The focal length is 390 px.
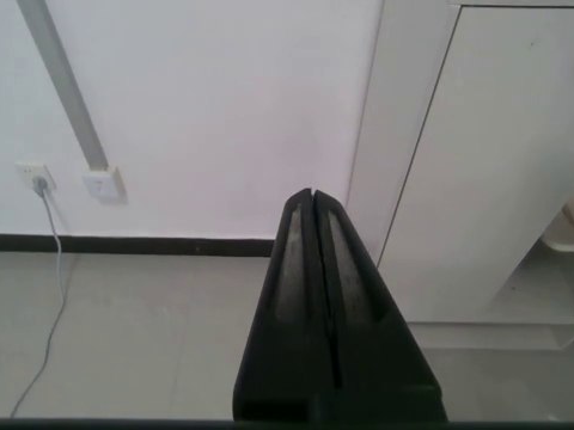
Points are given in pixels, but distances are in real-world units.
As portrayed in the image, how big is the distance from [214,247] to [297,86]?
404 millimetres

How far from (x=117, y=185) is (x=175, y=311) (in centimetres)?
27.4

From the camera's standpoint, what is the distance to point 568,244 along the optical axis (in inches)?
22.32

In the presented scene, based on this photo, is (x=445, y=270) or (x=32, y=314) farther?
(x=32, y=314)

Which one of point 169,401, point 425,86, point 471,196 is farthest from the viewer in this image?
point 169,401

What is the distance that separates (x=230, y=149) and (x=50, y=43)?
11.86 inches

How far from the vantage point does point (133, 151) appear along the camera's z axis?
678 mm

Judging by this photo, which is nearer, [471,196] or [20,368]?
[471,196]

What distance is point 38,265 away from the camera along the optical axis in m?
0.833

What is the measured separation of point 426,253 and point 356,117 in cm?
24.9

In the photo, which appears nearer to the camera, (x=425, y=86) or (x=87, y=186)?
(x=425, y=86)

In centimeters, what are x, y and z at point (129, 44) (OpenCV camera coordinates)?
(-22.8, -24.6, 55.5)

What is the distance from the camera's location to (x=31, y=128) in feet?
2.111

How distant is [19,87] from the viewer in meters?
0.594

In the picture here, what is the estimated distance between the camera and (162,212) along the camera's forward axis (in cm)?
77.9

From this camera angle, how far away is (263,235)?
2.740ft

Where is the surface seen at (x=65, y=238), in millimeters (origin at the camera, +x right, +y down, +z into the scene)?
(-482, 50, 824)

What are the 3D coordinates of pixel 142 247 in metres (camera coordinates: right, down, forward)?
(-0.319, 0.072, 0.843)

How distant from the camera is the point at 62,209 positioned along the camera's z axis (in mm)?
773

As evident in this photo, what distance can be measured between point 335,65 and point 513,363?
655mm

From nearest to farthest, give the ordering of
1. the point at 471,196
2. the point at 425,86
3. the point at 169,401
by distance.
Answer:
the point at 425,86
the point at 471,196
the point at 169,401

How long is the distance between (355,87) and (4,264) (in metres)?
0.823

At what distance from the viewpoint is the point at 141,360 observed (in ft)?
2.353
